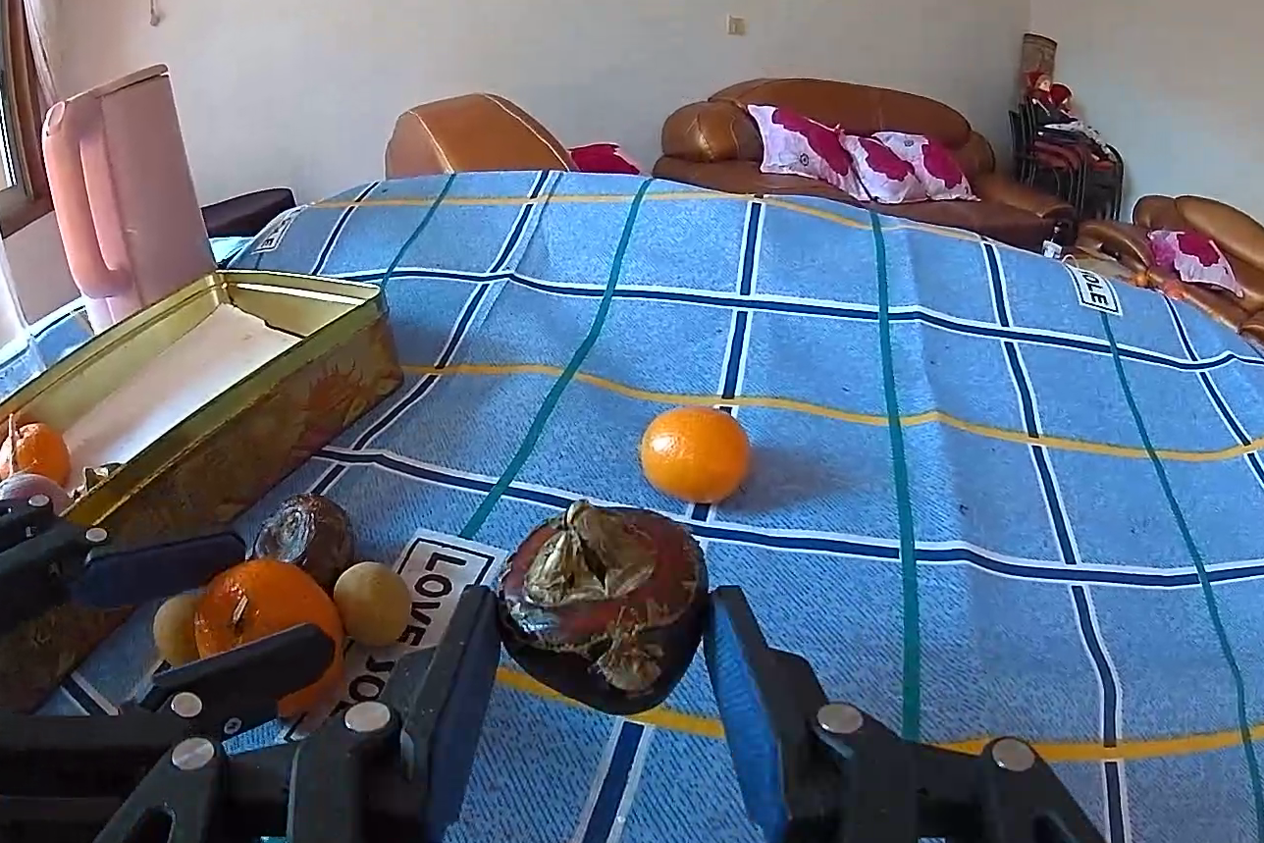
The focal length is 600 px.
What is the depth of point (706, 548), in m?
0.207
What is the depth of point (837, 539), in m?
0.203
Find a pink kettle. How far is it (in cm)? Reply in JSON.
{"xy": [130, 220], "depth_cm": 34.7}
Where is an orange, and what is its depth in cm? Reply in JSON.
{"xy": [691, 449], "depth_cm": 21.3}
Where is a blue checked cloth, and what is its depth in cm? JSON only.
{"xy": [1013, 507], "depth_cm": 20.5}
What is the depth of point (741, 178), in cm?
205.8
